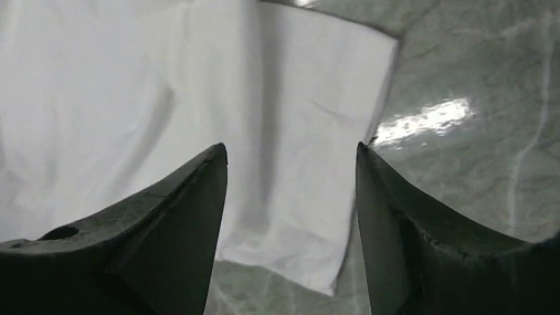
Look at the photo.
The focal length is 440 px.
Q1. how far till the fingertips are even with the white cloth at x=113, y=46
A1. Roughly 152 mm.

Q2. How far should the hand move laterally to line up with the white cloth at x=113, y=46?
A2. Left 137 mm.

